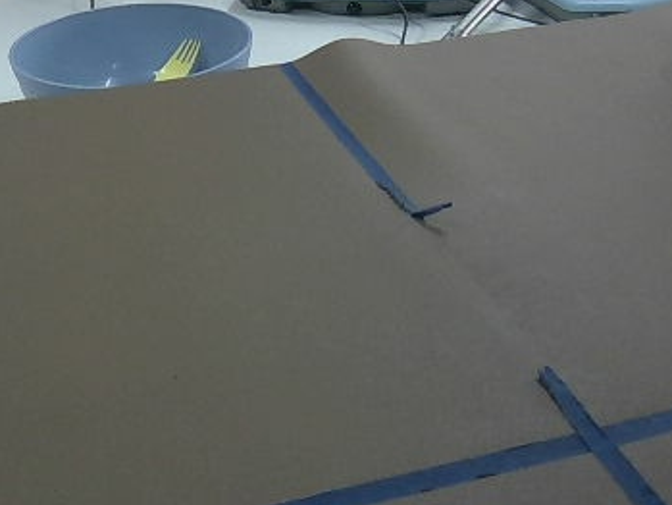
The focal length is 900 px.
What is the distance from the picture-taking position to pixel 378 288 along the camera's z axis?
1.385ft

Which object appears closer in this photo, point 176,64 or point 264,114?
point 264,114

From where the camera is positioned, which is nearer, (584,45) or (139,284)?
(139,284)

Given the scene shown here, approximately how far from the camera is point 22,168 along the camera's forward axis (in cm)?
52.0

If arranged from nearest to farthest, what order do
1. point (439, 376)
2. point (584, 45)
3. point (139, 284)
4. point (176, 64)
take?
1. point (439, 376)
2. point (139, 284)
3. point (584, 45)
4. point (176, 64)

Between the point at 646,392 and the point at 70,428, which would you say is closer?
the point at 70,428

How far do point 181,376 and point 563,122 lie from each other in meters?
0.316

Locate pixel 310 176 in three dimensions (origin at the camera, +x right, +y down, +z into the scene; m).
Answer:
(-0.015, -0.043, 0.514)

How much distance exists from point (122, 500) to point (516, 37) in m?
0.507

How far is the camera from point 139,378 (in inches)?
14.39

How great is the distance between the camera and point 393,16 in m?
1.052

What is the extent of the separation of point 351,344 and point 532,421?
0.081 m

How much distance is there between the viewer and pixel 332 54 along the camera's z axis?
663mm

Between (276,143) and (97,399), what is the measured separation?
0.786 ft

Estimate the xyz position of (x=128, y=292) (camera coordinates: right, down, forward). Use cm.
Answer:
(-9.9, 1.9, 41.8)

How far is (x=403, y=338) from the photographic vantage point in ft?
1.286

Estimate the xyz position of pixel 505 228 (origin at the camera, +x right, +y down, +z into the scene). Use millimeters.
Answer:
(85, -12, 467)

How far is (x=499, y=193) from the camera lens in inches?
19.58

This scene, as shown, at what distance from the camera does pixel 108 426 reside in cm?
34.1

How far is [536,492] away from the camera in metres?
0.321

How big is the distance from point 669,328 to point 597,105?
23.2 centimetres

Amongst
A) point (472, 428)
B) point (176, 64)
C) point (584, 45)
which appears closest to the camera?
point (472, 428)

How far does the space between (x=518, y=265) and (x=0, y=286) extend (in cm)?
25.0
